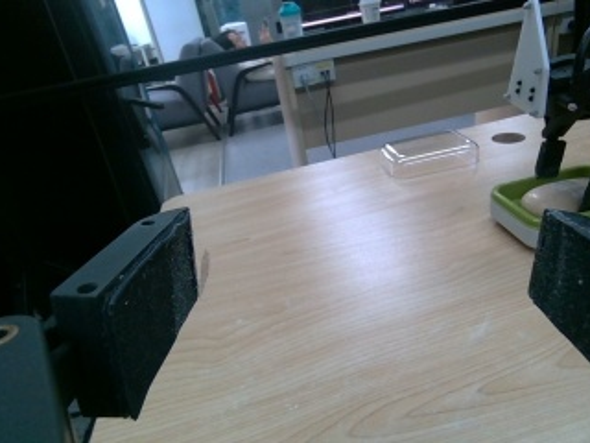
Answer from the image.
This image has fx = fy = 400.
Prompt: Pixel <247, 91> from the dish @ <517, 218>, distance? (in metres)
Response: Close to 2.803 metres.

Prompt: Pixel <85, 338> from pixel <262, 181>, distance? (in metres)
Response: Close to 0.588 metres.

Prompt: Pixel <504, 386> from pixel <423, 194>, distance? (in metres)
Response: Close to 0.287 metres.

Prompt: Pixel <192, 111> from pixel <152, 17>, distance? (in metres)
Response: Close to 1.533 metres.

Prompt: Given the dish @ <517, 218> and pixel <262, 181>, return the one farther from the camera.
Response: Pixel <262, 181> is further.

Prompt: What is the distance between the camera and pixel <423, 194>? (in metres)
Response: It's roughly 0.501 metres from the lens.

